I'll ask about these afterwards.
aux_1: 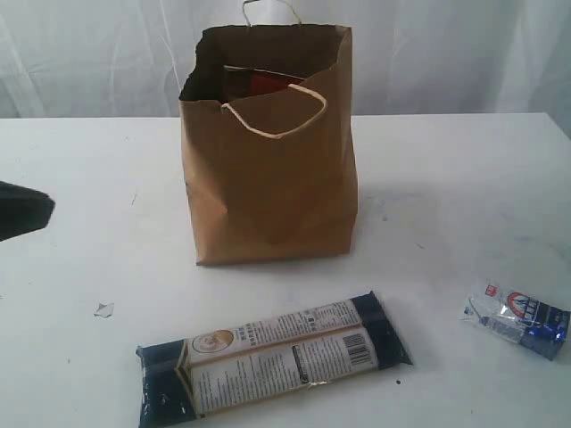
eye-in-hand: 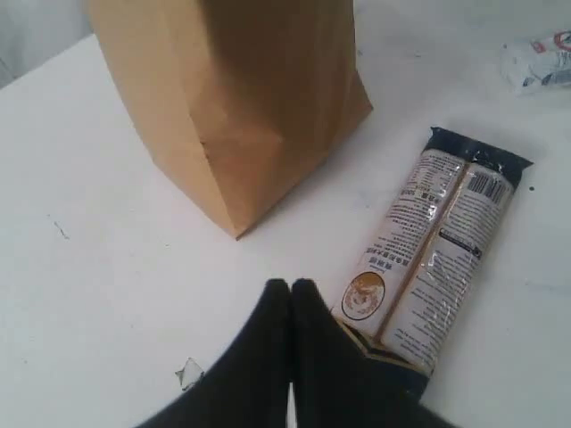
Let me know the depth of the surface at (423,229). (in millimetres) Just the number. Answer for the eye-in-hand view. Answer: 386
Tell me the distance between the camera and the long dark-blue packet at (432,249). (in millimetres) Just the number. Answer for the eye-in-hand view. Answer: 377
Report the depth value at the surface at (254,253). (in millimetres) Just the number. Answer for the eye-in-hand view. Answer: 425
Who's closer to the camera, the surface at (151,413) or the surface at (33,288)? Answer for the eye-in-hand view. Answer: surface at (151,413)
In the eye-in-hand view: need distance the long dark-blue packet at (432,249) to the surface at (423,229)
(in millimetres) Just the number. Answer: 20
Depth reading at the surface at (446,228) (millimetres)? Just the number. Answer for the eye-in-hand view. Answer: 389
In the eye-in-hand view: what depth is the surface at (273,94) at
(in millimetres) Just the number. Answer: 301
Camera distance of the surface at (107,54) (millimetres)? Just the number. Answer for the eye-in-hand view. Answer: 338
